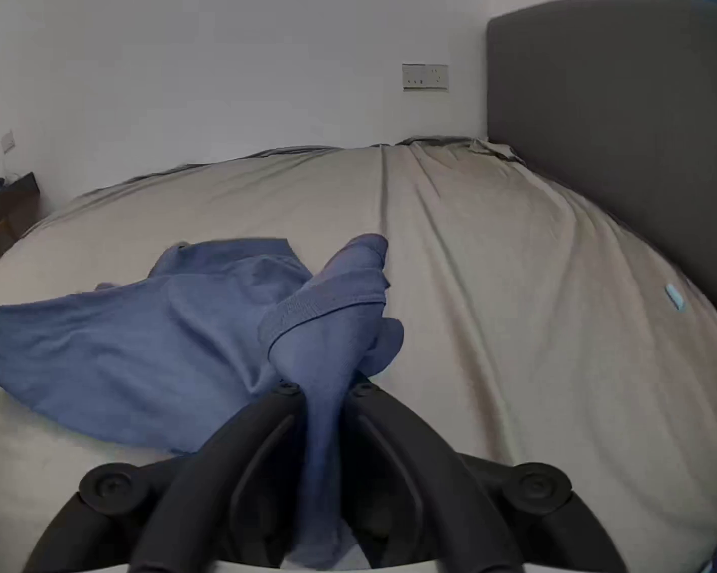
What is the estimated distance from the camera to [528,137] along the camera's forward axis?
706mm

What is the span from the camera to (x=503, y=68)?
700 millimetres

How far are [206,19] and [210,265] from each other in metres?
0.971

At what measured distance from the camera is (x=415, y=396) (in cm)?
23.5

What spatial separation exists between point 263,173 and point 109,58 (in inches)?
35.51

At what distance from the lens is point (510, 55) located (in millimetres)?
637

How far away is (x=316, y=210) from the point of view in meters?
0.537

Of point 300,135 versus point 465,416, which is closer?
point 465,416

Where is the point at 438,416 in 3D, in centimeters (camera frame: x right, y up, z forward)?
(6.7, -10.7, 21.8)

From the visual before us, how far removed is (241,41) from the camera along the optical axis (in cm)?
67.6

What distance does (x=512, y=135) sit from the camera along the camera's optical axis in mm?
792

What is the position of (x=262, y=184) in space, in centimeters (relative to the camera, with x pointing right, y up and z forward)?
(-24.9, 26.7, 69.2)

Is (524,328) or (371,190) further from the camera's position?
(371,190)

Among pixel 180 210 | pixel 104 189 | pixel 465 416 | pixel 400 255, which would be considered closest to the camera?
pixel 465 416

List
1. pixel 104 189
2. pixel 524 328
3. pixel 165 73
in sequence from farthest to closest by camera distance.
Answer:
pixel 104 189, pixel 165 73, pixel 524 328

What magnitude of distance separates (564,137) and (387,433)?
0.824 m

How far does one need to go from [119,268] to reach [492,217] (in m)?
0.698

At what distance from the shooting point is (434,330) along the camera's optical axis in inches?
11.52

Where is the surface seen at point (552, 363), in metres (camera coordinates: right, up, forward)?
(0.195, -0.081, 0.243)

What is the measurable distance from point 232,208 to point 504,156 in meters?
0.826

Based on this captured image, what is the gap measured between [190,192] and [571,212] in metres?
0.957

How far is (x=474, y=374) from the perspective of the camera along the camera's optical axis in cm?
24.7
